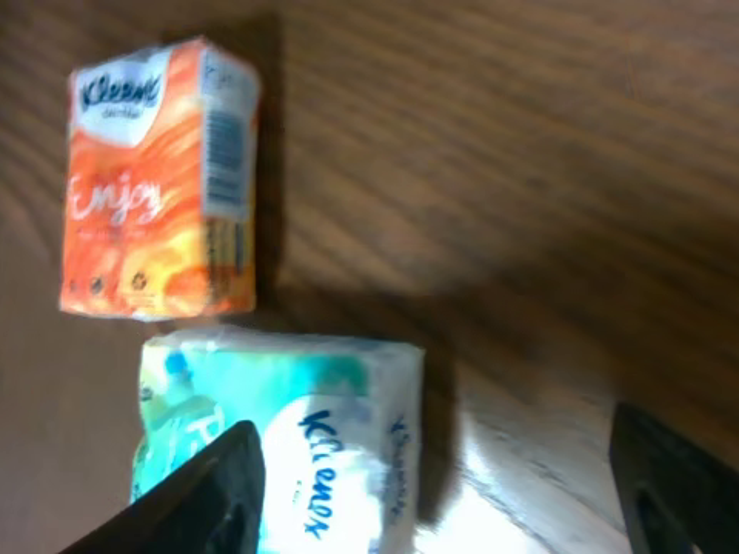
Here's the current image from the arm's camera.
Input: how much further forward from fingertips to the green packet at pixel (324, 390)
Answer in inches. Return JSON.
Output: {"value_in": 0.6}
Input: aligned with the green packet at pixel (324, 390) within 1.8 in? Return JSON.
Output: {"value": true}
